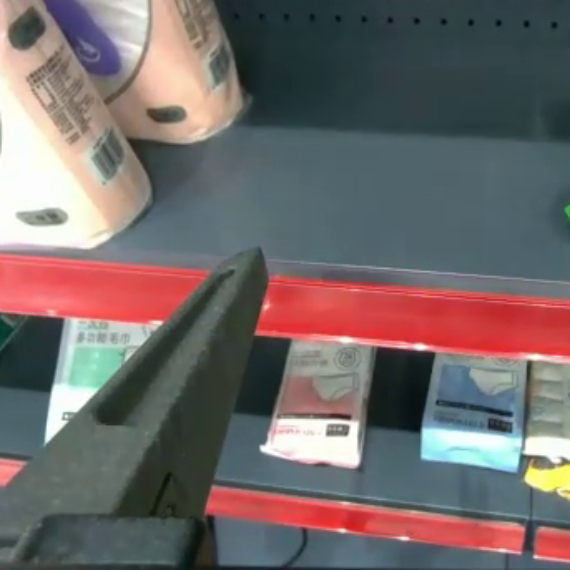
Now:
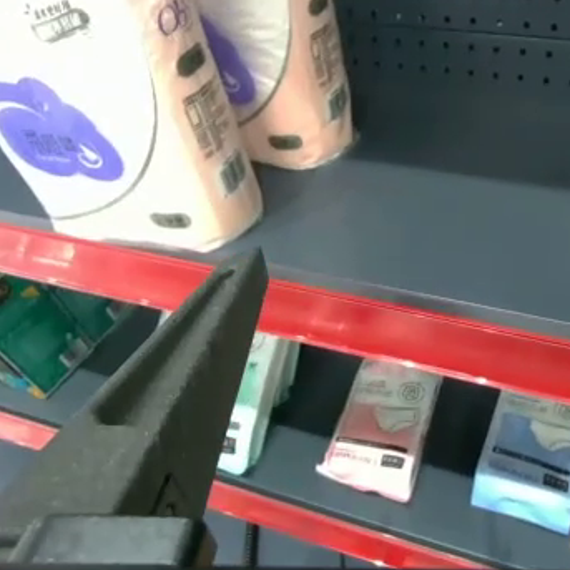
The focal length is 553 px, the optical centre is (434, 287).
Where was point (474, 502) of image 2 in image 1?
[424, 456]
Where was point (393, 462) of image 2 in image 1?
[338, 431]
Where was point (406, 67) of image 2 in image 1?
[293, 18]
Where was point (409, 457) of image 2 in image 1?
[354, 423]
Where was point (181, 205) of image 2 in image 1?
[51, 198]
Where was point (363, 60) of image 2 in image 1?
[244, 14]
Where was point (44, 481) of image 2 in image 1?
on the gripper
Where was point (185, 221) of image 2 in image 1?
[60, 217]
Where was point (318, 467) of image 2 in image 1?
[262, 448]
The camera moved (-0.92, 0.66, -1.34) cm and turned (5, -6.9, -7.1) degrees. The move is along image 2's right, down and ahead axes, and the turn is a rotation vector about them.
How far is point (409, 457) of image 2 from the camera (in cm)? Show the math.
Same point in image 1: (354, 423)
Lens distortion: small
Without the rotation = (354, 423) rotated by (-5, 6.9, 7.1) degrees = (401, 466)
Disparity in y = 466 - 457 = 9 px, too small to triangulate
Depth by eye ~ 65.8 cm
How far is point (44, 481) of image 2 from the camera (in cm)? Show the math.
Same point in image 1: it moves with the camera, so can't triangulate
Depth by eye ~ 7.1 cm
